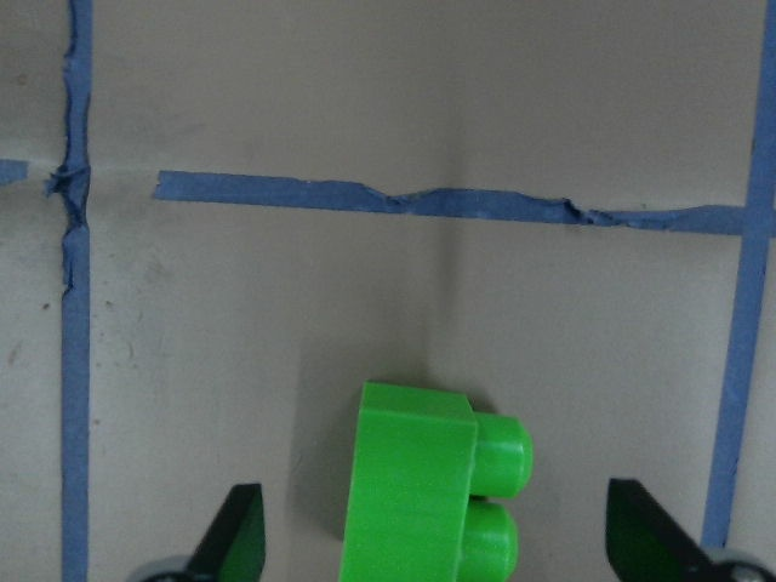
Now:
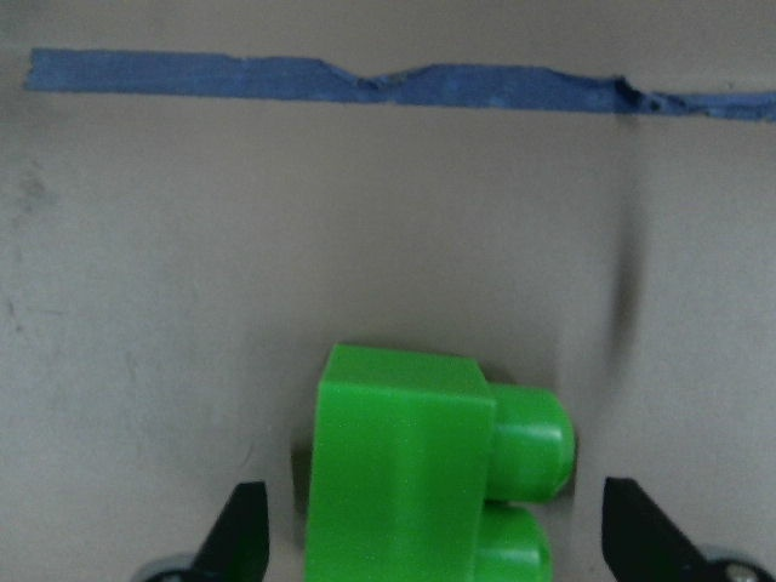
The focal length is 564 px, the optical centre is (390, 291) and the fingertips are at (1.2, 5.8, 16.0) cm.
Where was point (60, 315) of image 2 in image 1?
[165, 357]
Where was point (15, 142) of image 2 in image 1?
[144, 234]
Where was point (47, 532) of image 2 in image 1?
[142, 520]
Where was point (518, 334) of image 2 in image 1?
[496, 376]
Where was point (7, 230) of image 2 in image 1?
[134, 296]
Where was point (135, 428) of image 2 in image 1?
[215, 442]
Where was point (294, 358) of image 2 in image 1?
[334, 391]
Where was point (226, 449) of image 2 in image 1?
[282, 458]
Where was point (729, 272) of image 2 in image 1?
[646, 335]
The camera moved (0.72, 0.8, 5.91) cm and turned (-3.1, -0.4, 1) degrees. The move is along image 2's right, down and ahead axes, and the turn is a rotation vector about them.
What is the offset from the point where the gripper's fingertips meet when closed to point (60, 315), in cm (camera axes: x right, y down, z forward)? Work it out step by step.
Same point in image 1: (165, 357)
Lens distortion: small
Corrected for the turn = (165, 357) rotated by (3.1, 0.4, -1) degrees = (172, 330)
Shift in x = 172 - 60 = 112 px
Pixels from centre = 172 - 390 = -218 px
Depth = (focal length × move right - pixels from centre × move ahead) / shift = (564 × 0.72 - (-218) × 5.91) / 112 = (406.08 - (-1288.38)) / 112 = 1694.46 / 112 = 15.1 cm
Right of the camera = (x - centre x) × depth / focal length = (60 - 390) × 15.1 / 564 = -8.8 cm
Down from the camera = (y - centre y) × depth / focal length = (315 - 291) × 15.1 / 564 = 0.6 cm
Offset = (right, down, depth) - fingertips = (-8.8, 0.6, 15.1) - (1.2, 5.8, 16.0) = (-10.0, -5.2, -0.9) cm
Would the fingertips close on that exact spot? no
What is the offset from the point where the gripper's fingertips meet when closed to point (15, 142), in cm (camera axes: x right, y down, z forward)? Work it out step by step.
Same point in image 1: (144, 234)
Lens distortion: small
Corrected for the turn = (144, 234) rotated by (3.1, 0.4, -1) degrees = (146, 207)
Shift in x = 146 - 15 = 131 px
Pixels from centre = 146 - 390 = -244 px
Depth = (focal length × move right - pixels from centre × move ahead) / shift = (564 × 0.72 - (-244) × 5.91) / 131 = (406.08 - (-1442.04)) / 131 = 1848.12 / 131 = 14.1 cm
Right of the camera = (x - centre x) × depth / focal length = (15 - 390) × 14.1 / 564 = -9.4 cm
Down from the camera = (y - centre y) × depth / focal length = (142 - 291) × 14.1 / 564 = -3.7 cm
Offset = (right, down, depth) - fingertips = (-9.4, -3.7, 14.1) - (1.2, 5.8, 16.0) = (-10.6, -9.5, -1.9) cm
Would the fingertips close on that exact spot? no
